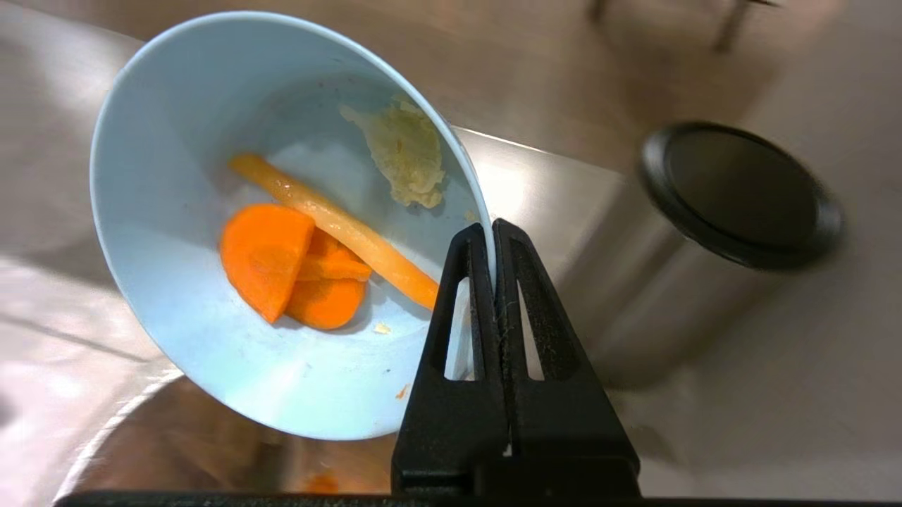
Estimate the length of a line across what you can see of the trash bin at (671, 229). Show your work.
Actual size: about 18.4 cm
Endpoints: (631, 176), (738, 316)
Size in the image = sqrt((738 - 631)^2 + (316 - 176)^2) = 176 px
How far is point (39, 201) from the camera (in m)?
0.70
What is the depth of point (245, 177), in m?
0.17
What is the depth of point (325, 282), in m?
0.17
